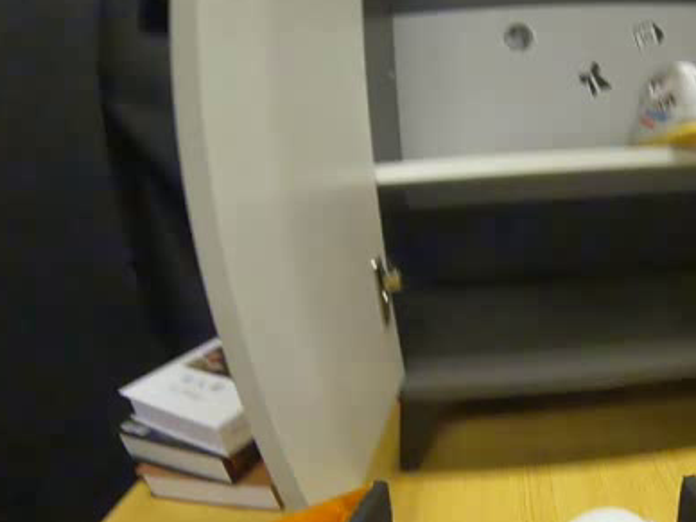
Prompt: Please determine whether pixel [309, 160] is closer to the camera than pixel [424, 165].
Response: yes

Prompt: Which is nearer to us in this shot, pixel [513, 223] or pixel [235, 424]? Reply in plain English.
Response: Pixel [235, 424] is closest.

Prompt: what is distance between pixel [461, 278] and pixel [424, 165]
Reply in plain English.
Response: Best guess: 295 millimeters.

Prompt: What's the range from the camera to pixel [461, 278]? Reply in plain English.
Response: Around 704 millimeters.

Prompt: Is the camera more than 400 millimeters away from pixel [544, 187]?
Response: yes

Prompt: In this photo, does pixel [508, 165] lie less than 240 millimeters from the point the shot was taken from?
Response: no

